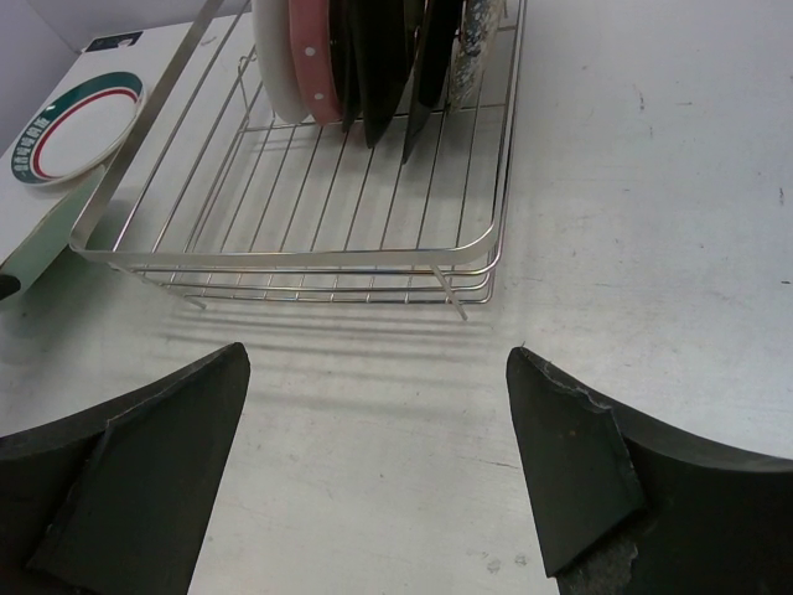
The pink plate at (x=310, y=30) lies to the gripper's left.
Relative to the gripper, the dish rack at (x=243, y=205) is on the left.
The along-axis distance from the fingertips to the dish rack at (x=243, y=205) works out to 0.30m.
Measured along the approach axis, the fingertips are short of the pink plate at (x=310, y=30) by 0.29m.
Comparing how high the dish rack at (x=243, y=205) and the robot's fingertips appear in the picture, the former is higher.
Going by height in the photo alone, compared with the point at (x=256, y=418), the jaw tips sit higher.
